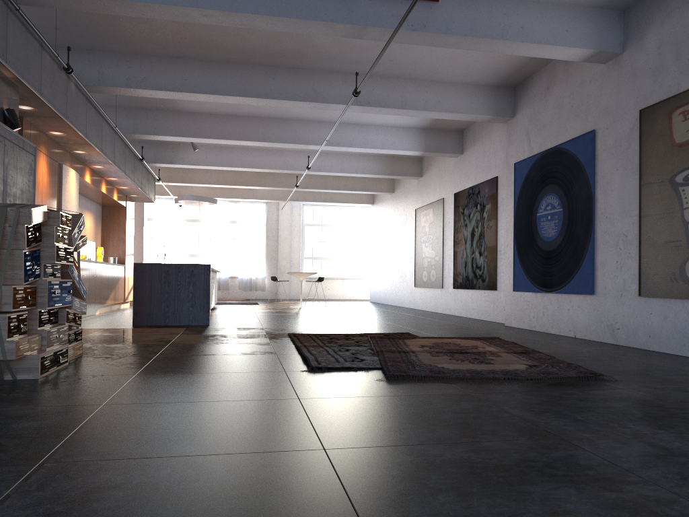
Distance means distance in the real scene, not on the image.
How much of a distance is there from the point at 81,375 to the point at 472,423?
2.96 meters

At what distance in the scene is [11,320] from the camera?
4.03 m

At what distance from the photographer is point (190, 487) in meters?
2.04

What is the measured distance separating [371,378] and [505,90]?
7.04 m

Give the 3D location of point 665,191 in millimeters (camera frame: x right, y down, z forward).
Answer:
(3139, -849, 6322)

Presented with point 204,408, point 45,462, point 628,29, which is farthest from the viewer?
point 628,29

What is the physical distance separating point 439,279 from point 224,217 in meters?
11.5

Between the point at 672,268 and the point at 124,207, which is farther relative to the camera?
the point at 124,207

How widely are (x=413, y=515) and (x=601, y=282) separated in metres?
6.28

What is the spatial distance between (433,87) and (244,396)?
727cm

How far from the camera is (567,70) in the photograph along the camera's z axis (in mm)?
8298

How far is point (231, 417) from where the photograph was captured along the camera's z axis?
10.1ft

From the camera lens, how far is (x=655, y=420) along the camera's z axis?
10.3 ft

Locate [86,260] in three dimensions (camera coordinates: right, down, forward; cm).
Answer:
(-505, -19, 1062)

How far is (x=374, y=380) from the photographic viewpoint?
433cm

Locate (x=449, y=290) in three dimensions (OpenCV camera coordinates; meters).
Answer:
(1.80, 0.43, 13.43)

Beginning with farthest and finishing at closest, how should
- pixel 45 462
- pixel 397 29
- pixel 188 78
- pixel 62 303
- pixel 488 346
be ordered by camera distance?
pixel 188 78
pixel 488 346
pixel 397 29
pixel 62 303
pixel 45 462

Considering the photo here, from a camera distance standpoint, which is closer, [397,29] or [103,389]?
[103,389]

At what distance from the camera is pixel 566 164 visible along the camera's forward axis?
8.27 meters

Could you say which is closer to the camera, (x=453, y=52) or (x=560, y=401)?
(x=560, y=401)

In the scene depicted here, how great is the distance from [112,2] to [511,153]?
6.43 metres

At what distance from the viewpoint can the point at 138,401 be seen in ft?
11.4

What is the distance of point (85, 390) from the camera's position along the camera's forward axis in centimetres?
377
